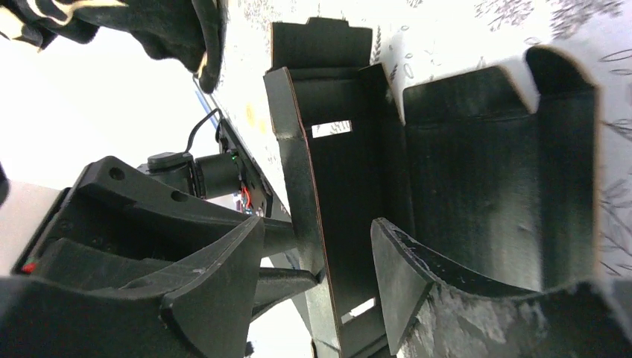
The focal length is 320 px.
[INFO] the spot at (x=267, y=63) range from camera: 344mm.
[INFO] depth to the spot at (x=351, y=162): 202mm.
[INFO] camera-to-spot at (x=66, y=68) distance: 558mm.
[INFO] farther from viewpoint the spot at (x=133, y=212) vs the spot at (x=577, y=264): The spot at (x=133, y=212).
